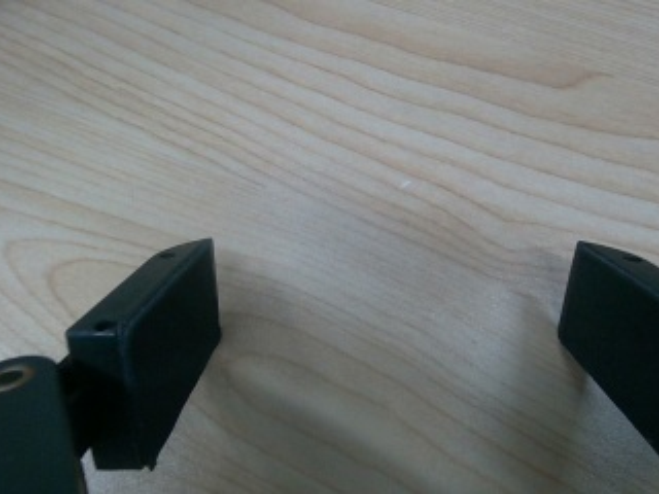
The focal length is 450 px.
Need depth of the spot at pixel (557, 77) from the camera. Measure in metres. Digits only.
0.14
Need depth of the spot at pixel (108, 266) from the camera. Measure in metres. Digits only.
0.12
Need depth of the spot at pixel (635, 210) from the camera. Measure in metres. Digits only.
0.12
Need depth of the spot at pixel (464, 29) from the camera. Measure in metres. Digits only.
0.15
